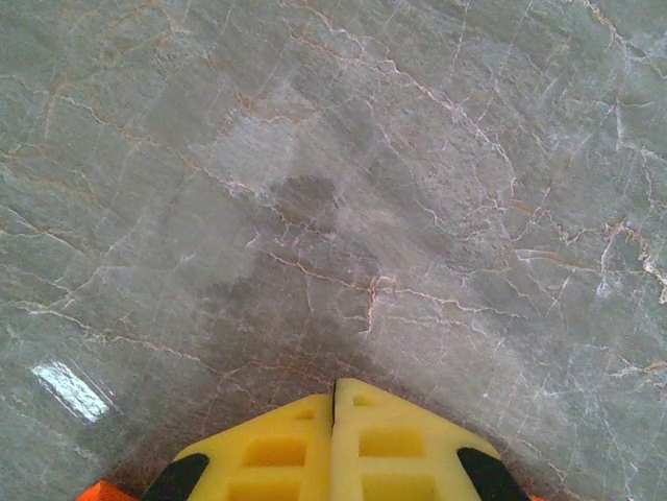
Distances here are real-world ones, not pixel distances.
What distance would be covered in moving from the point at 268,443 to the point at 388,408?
2.3cm

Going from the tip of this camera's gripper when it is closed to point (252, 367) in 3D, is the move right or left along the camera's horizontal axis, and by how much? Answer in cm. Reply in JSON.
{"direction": "left", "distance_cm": 2.6}

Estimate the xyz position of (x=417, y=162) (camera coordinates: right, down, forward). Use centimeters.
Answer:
(2.9, -2.9, 13.5)

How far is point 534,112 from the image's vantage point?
5.42 inches

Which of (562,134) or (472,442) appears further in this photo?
(562,134)

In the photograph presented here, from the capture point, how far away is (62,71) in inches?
4.83

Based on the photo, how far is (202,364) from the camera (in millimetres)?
135

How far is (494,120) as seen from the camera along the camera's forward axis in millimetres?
137

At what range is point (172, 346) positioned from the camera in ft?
0.44

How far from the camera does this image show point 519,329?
0.14m

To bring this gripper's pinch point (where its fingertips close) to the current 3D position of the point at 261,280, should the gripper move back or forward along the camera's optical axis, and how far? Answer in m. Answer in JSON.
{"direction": "forward", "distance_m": 0.040}

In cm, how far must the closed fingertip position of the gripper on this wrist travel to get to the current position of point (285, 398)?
5.0

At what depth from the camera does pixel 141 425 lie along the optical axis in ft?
0.44

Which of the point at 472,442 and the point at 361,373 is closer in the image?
the point at 472,442

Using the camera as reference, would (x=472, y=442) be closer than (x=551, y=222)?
Yes

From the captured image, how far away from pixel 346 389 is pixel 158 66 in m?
0.11

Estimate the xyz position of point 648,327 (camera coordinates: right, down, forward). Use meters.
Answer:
(0.118, 0.028, 0.149)

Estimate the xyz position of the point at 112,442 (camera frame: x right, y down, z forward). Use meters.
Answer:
(-0.072, 0.063, 0.134)

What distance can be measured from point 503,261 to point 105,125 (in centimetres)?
13.7

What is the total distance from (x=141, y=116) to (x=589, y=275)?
0.525 feet

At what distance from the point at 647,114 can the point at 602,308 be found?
70mm

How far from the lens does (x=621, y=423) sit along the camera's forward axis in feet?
0.50

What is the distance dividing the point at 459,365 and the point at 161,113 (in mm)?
129

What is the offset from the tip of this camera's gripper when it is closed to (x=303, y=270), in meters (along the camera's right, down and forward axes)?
(-0.009, -0.028, 0.041)

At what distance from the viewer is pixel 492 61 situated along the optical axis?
0.14 metres
